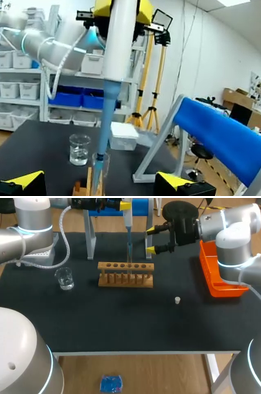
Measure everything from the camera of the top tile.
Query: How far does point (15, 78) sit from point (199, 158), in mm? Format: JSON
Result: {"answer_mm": 2825}
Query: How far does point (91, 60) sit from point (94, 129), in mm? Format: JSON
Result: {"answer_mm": 1144}
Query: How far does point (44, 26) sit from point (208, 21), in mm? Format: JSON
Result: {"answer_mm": 2950}
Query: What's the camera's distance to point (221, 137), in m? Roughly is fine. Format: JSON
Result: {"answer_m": 0.23}
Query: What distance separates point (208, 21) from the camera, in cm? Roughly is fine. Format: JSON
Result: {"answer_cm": 259}
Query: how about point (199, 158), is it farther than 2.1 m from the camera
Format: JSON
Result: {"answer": false}
